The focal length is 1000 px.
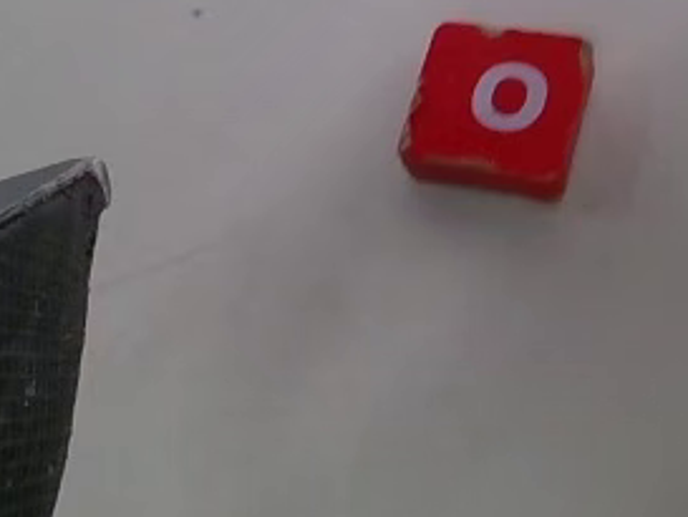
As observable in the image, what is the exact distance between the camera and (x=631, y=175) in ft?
0.58

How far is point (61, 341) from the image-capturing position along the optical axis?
0.09 m

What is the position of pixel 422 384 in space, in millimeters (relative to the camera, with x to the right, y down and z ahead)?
(13, 20, 165)

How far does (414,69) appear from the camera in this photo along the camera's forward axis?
19.6 cm

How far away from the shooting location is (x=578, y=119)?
0.17 meters

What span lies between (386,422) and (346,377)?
0.01 m

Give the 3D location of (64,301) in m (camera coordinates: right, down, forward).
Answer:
(-0.025, 0.004, 0.090)

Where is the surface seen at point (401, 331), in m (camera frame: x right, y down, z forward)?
(0.010, 0.012, 0.170)

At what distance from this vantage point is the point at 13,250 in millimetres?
78

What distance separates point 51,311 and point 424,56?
12.6 centimetres

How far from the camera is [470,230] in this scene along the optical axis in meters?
0.18

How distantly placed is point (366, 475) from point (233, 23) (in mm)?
102

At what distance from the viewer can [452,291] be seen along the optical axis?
0.17 m

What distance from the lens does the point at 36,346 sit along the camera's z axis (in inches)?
3.26

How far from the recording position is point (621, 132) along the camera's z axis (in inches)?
7.07
